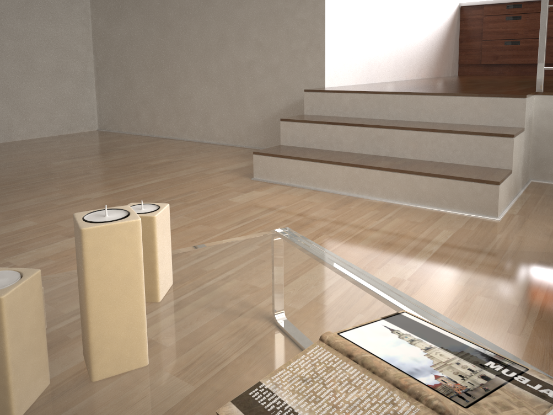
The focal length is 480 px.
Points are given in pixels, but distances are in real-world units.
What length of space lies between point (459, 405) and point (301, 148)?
2182 millimetres

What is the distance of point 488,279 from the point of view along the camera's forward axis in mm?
1404

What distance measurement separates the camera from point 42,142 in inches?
152

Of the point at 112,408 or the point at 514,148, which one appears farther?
the point at 514,148

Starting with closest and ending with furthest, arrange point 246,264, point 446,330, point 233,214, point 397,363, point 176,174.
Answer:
point 397,363, point 446,330, point 246,264, point 233,214, point 176,174

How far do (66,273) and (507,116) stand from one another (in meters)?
2.05

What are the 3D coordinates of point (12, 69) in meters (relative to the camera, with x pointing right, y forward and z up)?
(-2.15, 3.81, 1.12)

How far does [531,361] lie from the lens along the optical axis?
3.42 feet

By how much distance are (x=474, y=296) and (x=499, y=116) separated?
126 cm

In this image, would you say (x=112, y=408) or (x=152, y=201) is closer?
(x=112, y=408)

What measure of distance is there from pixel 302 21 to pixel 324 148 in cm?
99

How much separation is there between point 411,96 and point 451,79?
1873mm

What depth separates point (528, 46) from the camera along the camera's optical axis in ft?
15.8

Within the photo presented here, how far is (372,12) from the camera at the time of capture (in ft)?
11.2

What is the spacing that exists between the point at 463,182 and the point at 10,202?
1965 mm

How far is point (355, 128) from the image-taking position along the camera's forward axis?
95.3 inches

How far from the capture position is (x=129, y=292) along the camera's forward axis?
578 millimetres

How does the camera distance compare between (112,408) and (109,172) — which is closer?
(112,408)

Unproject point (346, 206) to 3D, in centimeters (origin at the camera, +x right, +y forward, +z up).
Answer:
(30, 208, 1)

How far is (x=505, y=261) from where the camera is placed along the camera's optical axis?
4.99ft

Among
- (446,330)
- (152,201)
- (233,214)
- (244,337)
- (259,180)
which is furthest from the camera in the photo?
(259,180)

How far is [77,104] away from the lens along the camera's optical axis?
433 cm

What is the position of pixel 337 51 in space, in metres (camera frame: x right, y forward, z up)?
(0.40, 3.07, 1.02)
